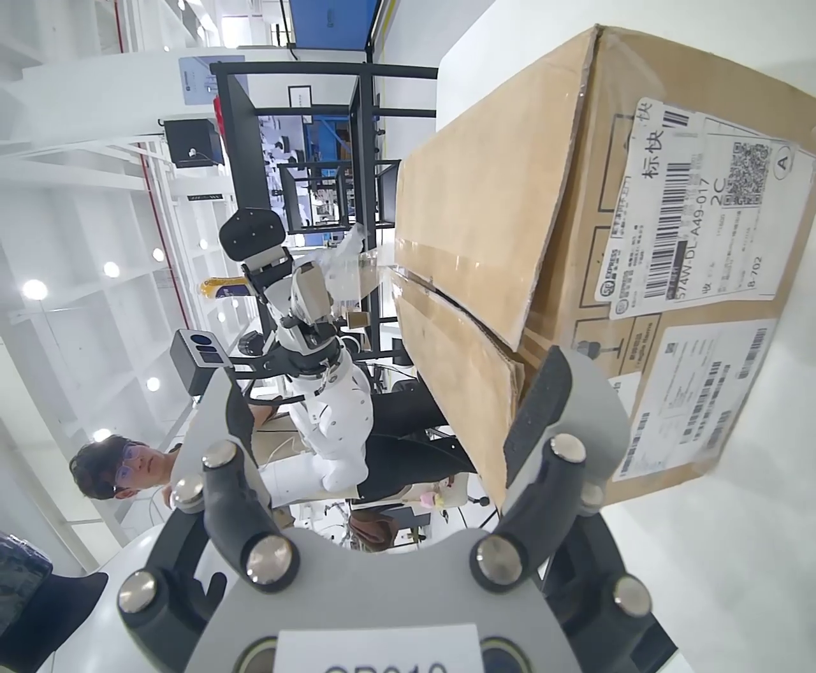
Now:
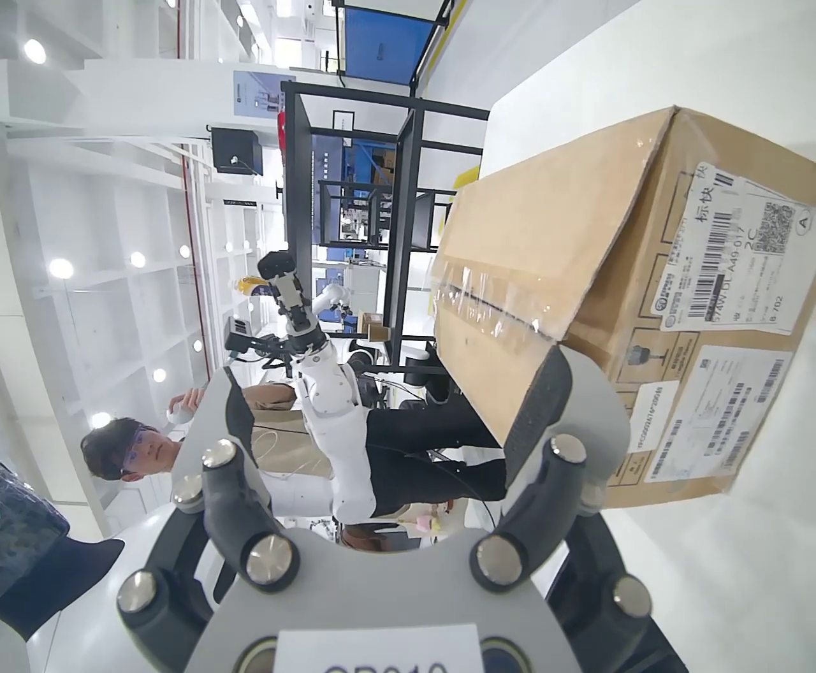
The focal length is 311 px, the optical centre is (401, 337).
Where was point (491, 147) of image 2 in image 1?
[442, 108]
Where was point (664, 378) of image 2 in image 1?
[622, 372]
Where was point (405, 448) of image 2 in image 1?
[397, 432]
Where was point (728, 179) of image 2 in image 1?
[682, 117]
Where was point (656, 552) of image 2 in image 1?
[641, 535]
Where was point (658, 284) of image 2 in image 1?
[600, 265]
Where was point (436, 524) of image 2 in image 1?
[439, 499]
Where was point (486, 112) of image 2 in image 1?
[434, 70]
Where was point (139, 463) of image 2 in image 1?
[132, 478]
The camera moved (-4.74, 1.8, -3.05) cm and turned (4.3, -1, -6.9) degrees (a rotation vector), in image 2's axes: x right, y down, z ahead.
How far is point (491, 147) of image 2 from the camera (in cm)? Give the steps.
Match in image 1: (442, 108)
Lens distortion: too large to triangulate
Depth ~ 66.0 cm
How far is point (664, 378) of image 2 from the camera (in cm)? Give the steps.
Match in image 1: (622, 372)
Lens distortion: too large to triangulate
Depth ~ 18.0 cm
